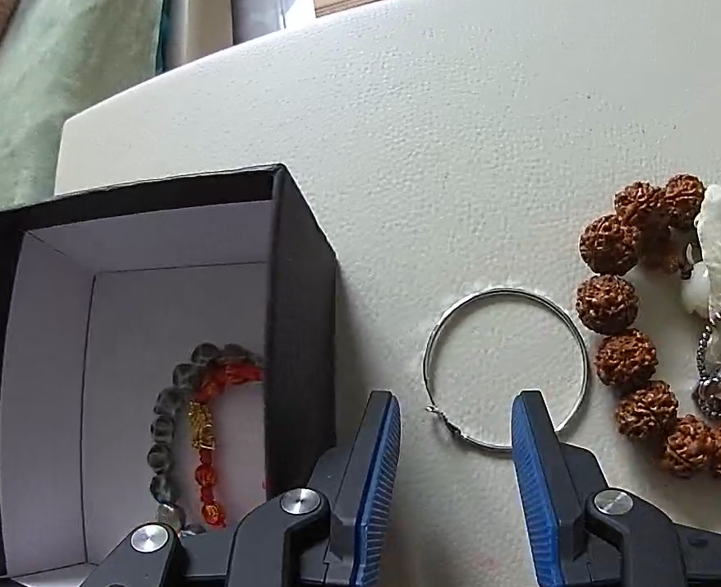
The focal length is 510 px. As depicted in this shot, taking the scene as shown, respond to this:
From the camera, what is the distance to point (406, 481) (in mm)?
142

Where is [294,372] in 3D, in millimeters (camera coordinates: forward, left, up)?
(113, 15, -18)

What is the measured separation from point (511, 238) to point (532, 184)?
21 mm

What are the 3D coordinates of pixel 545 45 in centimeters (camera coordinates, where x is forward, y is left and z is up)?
(17.4, -7.1, 9.9)

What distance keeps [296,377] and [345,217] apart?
72 millimetres

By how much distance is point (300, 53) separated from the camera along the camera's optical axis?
0.19 metres

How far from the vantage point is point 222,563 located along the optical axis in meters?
0.07

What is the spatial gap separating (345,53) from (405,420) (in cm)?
14.3

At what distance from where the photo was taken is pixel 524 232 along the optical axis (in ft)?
0.51

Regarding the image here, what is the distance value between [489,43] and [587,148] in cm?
6.1

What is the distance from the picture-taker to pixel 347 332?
0.519ft

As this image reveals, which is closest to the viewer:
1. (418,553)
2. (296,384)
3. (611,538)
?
(611,538)

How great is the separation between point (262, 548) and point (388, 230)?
11.5 cm

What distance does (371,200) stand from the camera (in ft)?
0.56

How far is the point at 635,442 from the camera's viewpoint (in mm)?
131

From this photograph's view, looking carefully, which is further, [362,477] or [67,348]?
[67,348]

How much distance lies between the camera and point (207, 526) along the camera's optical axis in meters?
0.14

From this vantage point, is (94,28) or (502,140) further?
(94,28)

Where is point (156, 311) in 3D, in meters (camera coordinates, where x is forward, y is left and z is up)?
(0.168, 0.073, -0.007)

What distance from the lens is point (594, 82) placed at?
0.544 feet

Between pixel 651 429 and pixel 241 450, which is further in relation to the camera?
pixel 241 450

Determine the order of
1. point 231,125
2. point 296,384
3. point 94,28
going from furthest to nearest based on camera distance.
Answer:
point 94,28
point 231,125
point 296,384

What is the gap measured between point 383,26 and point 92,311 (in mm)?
162
